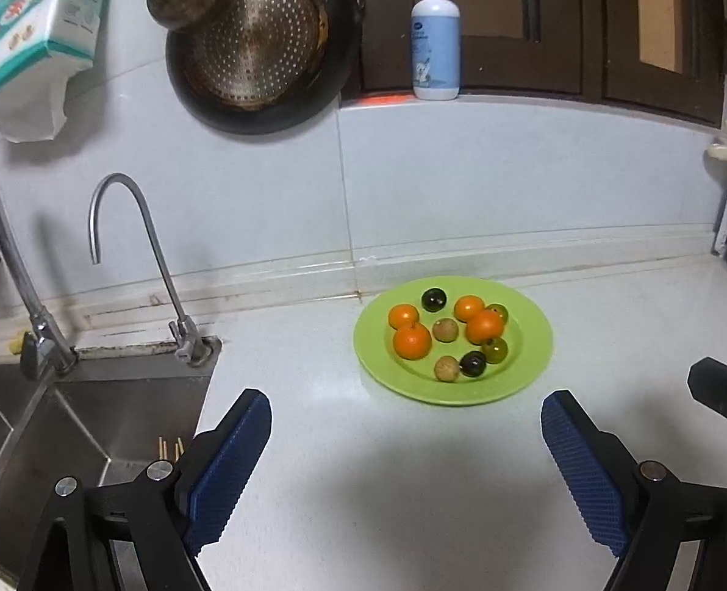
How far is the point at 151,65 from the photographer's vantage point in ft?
1.107

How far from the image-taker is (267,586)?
204 mm

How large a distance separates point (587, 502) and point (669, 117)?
680 millimetres

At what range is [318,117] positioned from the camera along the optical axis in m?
0.397

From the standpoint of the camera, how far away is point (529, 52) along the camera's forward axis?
16.15 inches

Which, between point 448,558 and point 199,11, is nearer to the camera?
point 448,558

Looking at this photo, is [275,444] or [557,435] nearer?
[557,435]

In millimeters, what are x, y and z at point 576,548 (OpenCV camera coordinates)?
(148, 186, 194)

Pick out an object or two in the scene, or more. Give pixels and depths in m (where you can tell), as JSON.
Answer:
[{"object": "green plate", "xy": [524, 366], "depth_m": 0.341}, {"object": "white worktop", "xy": [411, 519], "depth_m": 0.244}, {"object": "steel sink", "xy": [63, 427]}, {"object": "dark frying pan", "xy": [265, 49], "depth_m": 0.314}, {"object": "pump bottle", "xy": [436, 43], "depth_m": 0.358}]

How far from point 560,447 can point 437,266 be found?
1.367ft

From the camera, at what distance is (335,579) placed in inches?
8.19

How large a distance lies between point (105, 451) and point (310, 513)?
260mm

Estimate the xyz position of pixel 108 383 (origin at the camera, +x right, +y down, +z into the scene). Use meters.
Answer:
(-0.357, 0.120, 0.423)

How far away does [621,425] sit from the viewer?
0.898ft

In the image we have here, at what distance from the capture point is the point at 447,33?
34.9 cm

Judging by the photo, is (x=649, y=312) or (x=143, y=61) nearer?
(x=143, y=61)

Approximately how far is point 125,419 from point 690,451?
0.598m

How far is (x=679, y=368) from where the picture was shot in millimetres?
310
